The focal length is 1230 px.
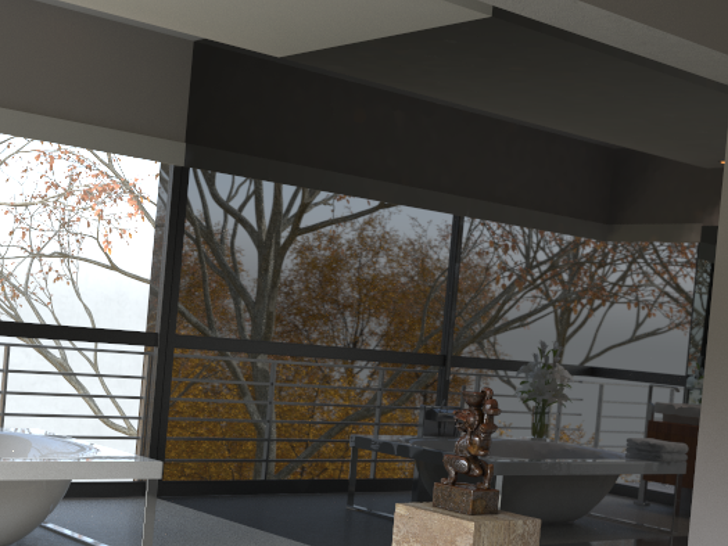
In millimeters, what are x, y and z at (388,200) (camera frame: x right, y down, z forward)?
(128, -379, 6519)

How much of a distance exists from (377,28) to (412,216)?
101 centimetres

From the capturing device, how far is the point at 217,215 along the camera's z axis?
7703 millimetres

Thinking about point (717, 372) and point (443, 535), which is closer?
point (443, 535)

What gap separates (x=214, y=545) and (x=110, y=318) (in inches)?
143

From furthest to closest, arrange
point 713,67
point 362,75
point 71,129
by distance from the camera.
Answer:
1. point 71,129
2. point 362,75
3. point 713,67

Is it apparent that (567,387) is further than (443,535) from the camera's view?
Yes

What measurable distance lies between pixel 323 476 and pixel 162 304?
6.29 feet

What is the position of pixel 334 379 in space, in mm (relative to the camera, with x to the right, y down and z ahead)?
(-160, 581, 6703)

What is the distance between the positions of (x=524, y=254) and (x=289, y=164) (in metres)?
1.92

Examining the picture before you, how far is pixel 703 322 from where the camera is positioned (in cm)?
504

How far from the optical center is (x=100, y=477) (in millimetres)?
5558

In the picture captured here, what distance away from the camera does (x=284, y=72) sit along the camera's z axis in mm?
7309

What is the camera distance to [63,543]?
239 inches

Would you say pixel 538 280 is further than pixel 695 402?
Yes

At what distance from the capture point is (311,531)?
673 centimetres

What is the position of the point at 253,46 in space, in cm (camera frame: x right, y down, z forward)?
(-64, -130, 714)

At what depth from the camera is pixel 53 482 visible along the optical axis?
223 inches

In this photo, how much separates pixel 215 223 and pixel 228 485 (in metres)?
1.64

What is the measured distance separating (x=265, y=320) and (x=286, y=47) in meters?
1.57

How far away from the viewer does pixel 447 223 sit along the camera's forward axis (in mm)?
6181

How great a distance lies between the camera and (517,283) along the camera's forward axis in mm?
5792

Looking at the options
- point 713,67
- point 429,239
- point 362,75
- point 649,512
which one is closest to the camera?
point 713,67
